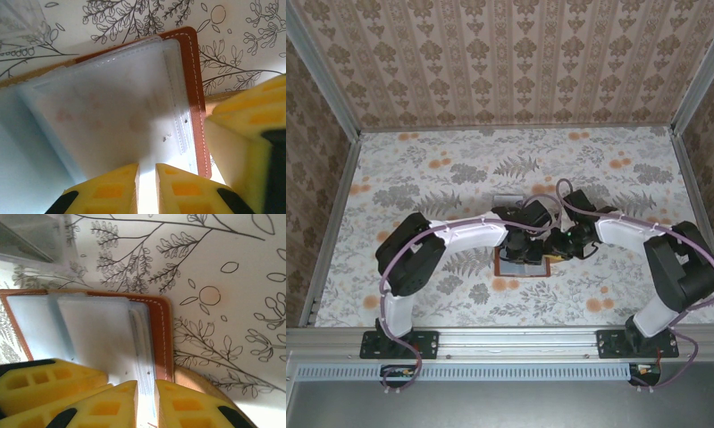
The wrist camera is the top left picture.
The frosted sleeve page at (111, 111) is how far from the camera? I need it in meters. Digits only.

0.083

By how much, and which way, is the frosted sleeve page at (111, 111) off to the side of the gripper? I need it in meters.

0.017 left

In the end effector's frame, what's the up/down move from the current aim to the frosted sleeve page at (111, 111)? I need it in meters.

0.034 up

